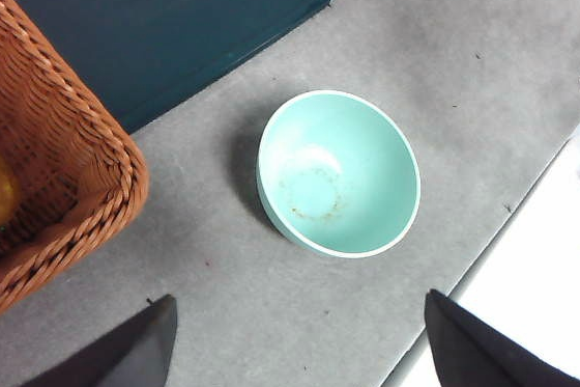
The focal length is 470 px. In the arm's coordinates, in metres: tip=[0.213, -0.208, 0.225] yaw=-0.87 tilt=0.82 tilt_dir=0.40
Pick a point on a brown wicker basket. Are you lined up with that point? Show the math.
Brown wicker basket: at (48, 171)
Where the gripper would land if lowered straight down: (207, 362)
Gap right in the image: about -0.109 m
Gap up in the image: about 0.109 m
Image right, in the arm's axes = (cos(yaw), sin(yaw)) = (cos(-0.87), sin(-0.87)) = (0.645, -0.764)
Image up, in the arm's axes = (-sin(yaw), cos(yaw)) = (0.764, 0.645)
Move = gap right * image right + gap up * image up = -0.109 * (0.645, -0.764) + 0.109 * (0.764, 0.645) = (0.013, 0.154) m
New position = tip + move = (0.213, -0.208) + (0.013, 0.154) = (0.226, -0.054) m
Distance to move = sqrt(0.013^2 + 0.154^2) = 0.155 m
Lined up (within 0.02 m)? 0.155 >= 0.02, so no
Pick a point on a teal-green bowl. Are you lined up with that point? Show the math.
Teal-green bowl: at (339, 174)
Where the gripper would land if lowered straight down: (207, 362)
Gap right in the image: about 0.094 m
Gap up in the image: about 0.143 m
Image right, in the arm's axes = (cos(yaw), sin(yaw)) = (cos(-0.87), sin(-0.87)) = (0.645, -0.764)
Image up, in the arm's axes = (-sin(yaw), cos(yaw)) = (0.764, 0.645)
Move = gap right * image right + gap up * image up = 0.094 * (0.645, -0.764) + 0.143 * (0.764, 0.645) = (0.170, 0.020) m
New position = tip + move = (0.213, -0.208) + (0.170, 0.020) = (0.383, -0.188) m
Distance to move = sqrt(0.170^2 + 0.020^2) = 0.171 m
Lined up (within 0.02 m)? 0.171 >= 0.02, so no
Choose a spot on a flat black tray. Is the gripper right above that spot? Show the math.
Flat black tray: at (170, 16)
Where the gripper would land if lowered straight down: (207, 362)
Gap right in the image: about -0.051 m
Gap up in the image: about 0.250 m
Image right, in the arm's axes = (cos(yaw), sin(yaw)) = (cos(-0.87), sin(-0.87)) = (0.645, -0.764)
Image up, in the arm's axes = (-sin(yaw), cos(yaw)) = (0.764, 0.645)
Move = gap right * image right + gap up * image up = -0.051 * (0.645, -0.764) + 0.250 * (0.764, 0.645) = (0.158, 0.200) m
New position = tip + move = (0.213, -0.208) + (0.158, 0.200) = (0.371, -0.008) m
Distance to move = sqrt(0.158^2 + 0.200^2) = 0.255 m
Lined up (within 0.02 m)? 0.255 >= 0.02, so no
